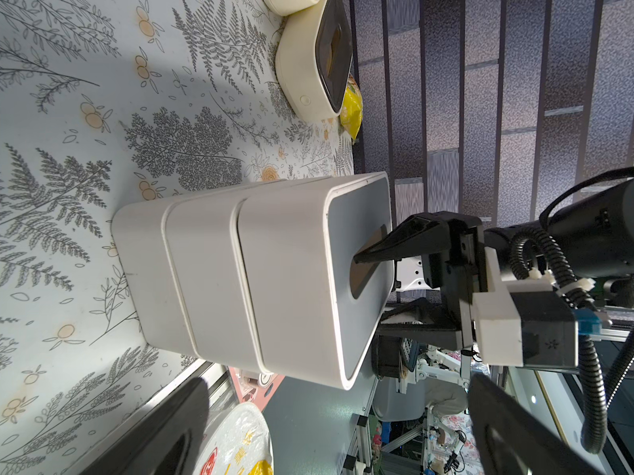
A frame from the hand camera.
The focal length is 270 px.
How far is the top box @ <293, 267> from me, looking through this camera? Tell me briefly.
The distance between the lens and the top box @ <293, 267> is 0.152 m.
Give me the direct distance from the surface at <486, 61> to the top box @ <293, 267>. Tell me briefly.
Between the surface at <486, 61> and the top box @ <293, 267>, the distance is 0.742 m.
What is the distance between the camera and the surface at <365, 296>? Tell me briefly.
The distance between the lens and the surface at <365, 296> is 0.205 m.
